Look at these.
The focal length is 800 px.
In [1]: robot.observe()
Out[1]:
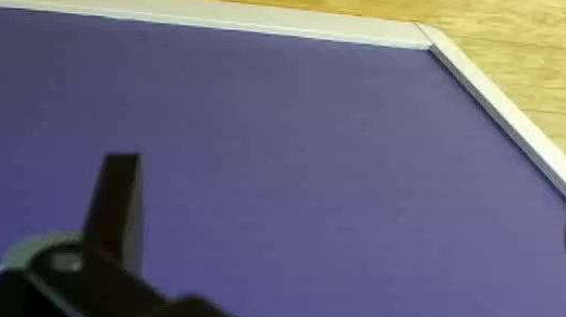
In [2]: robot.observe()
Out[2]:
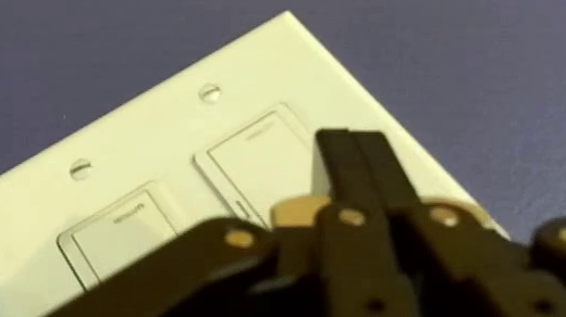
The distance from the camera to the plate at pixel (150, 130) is 24.1 cm.
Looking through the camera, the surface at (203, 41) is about 25.4 cm away.
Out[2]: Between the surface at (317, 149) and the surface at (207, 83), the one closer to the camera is the surface at (317, 149).
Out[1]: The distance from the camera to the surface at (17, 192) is 71.6 cm.
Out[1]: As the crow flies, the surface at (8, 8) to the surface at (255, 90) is 35.3 cm.
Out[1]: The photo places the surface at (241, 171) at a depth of 83.6 cm.
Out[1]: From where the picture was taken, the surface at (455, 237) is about 83.0 cm away.
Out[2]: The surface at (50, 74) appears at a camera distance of 24.7 cm.
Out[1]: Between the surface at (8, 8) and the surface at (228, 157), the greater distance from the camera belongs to the surface at (8, 8).
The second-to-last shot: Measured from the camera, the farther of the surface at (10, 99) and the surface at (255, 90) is the surface at (255, 90).
